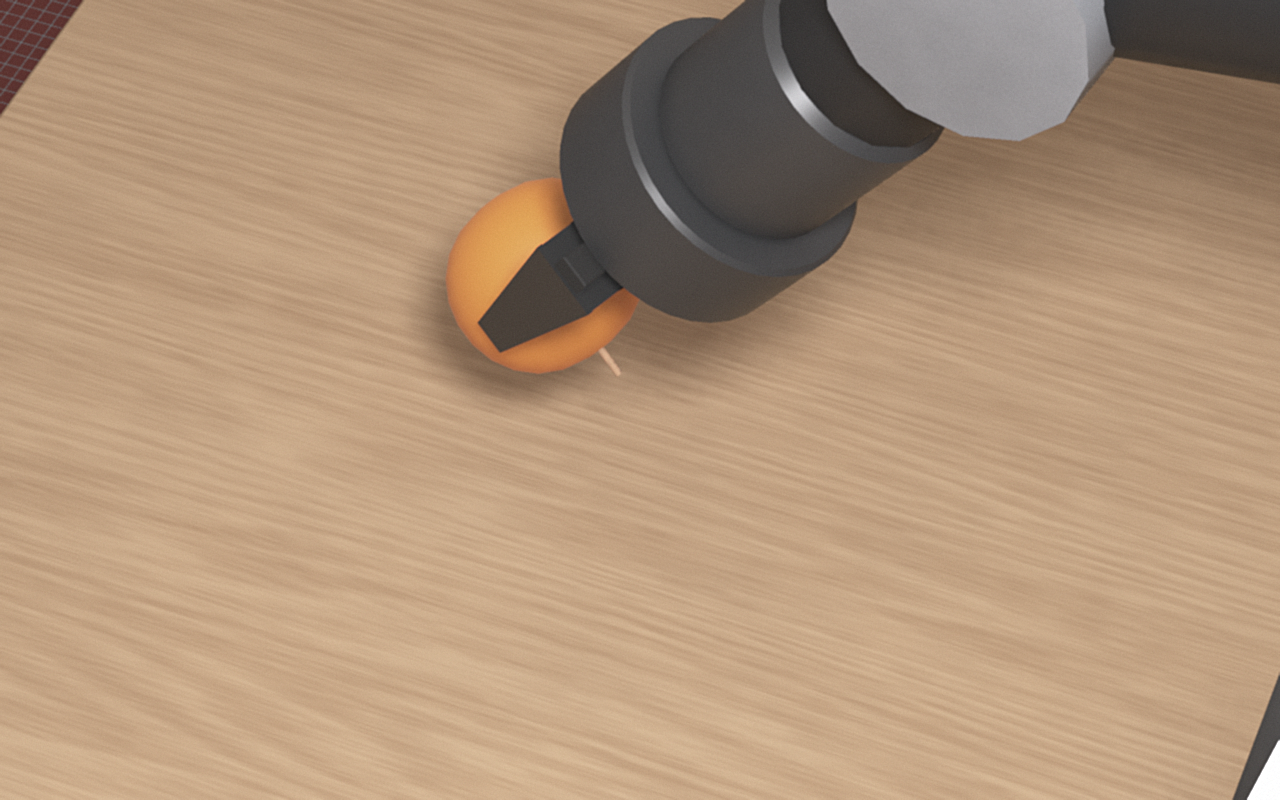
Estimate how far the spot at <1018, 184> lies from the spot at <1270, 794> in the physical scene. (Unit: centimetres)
55.9 cm.
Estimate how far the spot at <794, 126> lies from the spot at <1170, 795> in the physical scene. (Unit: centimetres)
26.4 cm.
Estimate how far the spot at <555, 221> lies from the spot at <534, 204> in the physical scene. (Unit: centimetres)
1.0 cm.
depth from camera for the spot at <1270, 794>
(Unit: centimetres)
49.1 cm.
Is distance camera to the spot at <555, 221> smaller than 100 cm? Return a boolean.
True
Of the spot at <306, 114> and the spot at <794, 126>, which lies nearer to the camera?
The spot at <794, 126>.
